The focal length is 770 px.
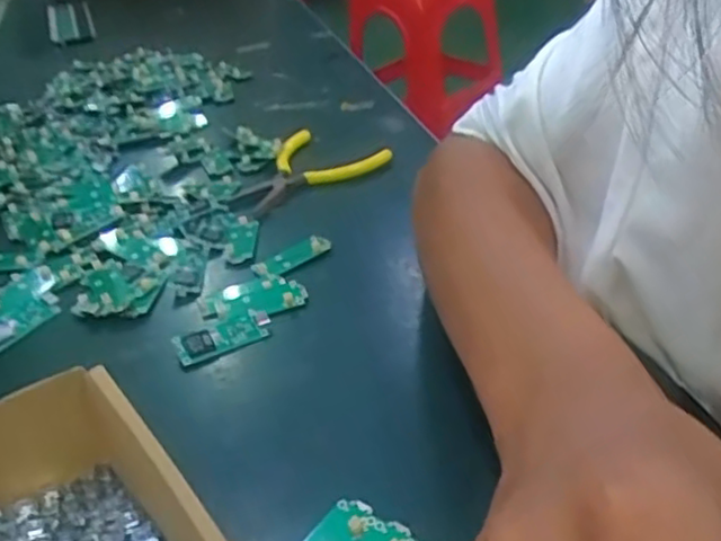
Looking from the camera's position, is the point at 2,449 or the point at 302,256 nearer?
the point at 2,449

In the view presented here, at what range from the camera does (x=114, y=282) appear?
452mm

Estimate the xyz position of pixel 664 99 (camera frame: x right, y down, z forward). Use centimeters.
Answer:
(11.0, -6.2, 27.9)

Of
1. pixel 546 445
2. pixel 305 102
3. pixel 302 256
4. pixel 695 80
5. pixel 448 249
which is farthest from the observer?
pixel 305 102

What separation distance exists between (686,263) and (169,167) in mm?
430

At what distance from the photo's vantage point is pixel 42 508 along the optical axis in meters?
0.314

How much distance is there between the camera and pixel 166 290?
0.448 metres

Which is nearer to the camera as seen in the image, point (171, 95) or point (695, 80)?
point (695, 80)

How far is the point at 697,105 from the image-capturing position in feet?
0.900

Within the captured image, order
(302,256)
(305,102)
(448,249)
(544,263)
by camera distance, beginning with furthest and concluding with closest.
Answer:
(305,102) > (302,256) > (448,249) > (544,263)

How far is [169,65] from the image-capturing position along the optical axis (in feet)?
2.580

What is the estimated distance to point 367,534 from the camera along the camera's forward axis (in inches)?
11.65

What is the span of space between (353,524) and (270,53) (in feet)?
2.040

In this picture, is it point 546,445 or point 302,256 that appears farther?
point 302,256

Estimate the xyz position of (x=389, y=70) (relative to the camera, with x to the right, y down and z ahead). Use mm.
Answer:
(88, -615, 2357)

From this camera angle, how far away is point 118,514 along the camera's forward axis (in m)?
0.309

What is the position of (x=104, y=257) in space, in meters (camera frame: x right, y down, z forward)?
(-0.158, -0.008, 0.474)

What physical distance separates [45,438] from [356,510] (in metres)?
0.133

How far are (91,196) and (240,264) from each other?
0.144m

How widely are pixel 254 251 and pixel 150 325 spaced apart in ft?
0.289

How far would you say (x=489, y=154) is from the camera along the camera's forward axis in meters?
0.369

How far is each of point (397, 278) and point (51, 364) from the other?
19.7 centimetres

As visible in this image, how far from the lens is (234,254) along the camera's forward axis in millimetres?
484
